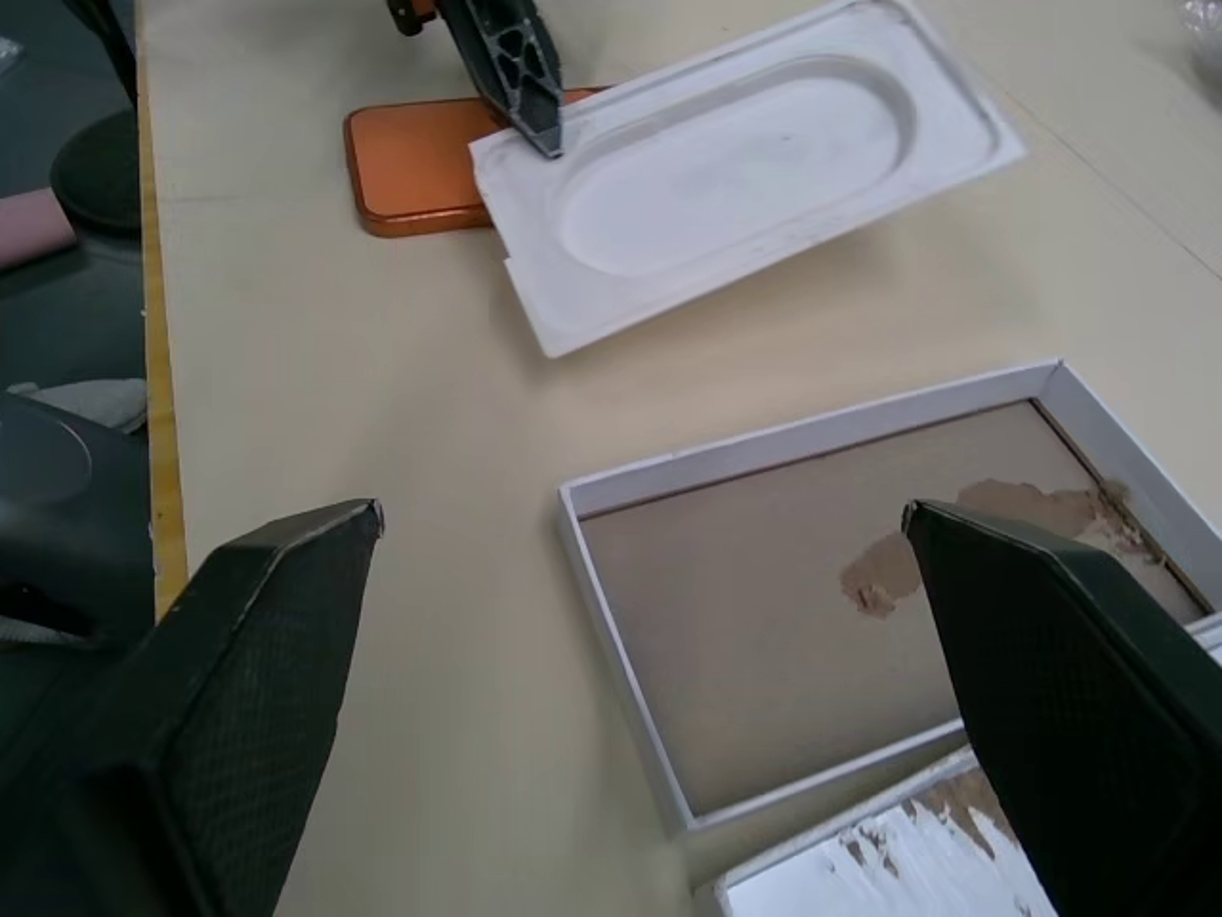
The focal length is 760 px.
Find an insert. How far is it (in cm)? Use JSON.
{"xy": [745, 163], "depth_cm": 26.5}
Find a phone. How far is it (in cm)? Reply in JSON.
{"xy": [411, 163], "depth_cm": 29.9}
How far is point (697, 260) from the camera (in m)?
0.253
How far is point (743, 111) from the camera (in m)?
0.272
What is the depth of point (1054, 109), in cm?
35.7
